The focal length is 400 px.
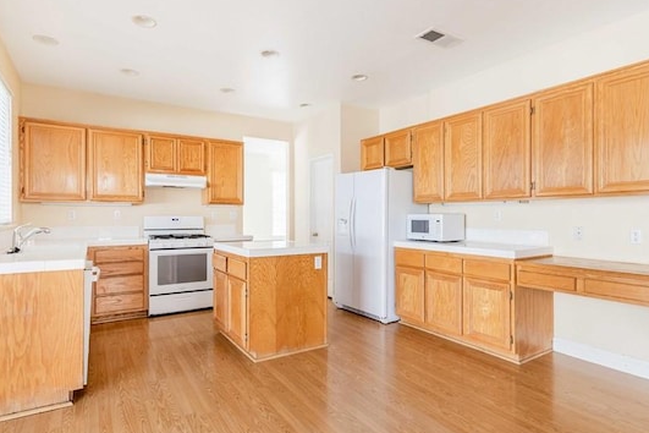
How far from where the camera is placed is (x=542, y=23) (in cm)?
306

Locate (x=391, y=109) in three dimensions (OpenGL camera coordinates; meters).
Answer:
(0.92, 1.47, -5.40)

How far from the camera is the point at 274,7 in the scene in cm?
283

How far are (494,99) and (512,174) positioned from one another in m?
0.95

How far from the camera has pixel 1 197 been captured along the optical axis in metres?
3.60

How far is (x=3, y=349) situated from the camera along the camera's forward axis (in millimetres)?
2338

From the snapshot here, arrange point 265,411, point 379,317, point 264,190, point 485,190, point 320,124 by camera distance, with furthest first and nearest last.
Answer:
point 264,190
point 320,124
point 379,317
point 485,190
point 265,411

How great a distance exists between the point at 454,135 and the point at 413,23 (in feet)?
4.24

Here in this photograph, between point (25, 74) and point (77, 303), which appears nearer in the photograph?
point (77, 303)

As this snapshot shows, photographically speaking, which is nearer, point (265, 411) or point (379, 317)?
point (265, 411)

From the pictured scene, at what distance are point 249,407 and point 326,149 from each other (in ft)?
12.2

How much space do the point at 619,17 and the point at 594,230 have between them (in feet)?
5.34

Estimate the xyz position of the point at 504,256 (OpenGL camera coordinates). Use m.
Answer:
(1.48, -0.33, -3.24)

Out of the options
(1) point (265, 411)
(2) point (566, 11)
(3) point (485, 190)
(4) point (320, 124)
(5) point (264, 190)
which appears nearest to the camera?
(1) point (265, 411)

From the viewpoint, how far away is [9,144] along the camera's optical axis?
12.6ft

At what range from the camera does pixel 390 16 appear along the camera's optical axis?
2.96 m

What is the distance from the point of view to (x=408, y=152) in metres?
4.49

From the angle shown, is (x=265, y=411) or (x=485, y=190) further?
(x=485, y=190)

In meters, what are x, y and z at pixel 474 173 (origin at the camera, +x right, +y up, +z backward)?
(1.45, 0.42, -3.79)

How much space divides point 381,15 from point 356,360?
8.89 ft

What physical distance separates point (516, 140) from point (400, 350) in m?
2.11

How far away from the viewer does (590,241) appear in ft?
10.5

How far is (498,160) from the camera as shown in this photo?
11.8 feet
